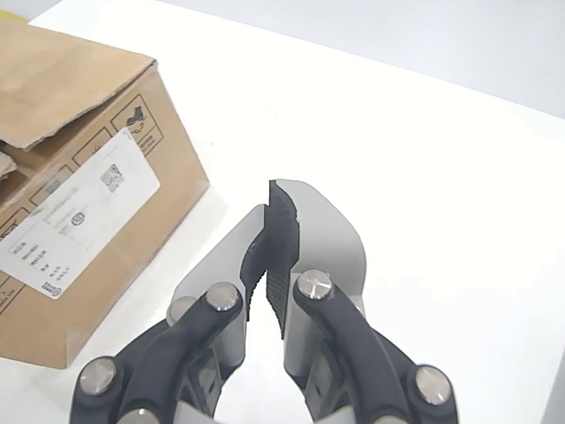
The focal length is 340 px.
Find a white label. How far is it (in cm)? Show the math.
Location: (54, 244)
Opposite edges: (19, 279), (146, 159)
Apparent span = √((146 - 19)² + (279 - 159)²) = 175 px
Physical span ≈ 12.8 cm
Distance = focal length · physical span / apparent span = 340 · 12.8 / 175 = 24.9 cm
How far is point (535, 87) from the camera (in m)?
1.220
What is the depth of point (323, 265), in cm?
10.1
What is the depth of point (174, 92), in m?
0.500
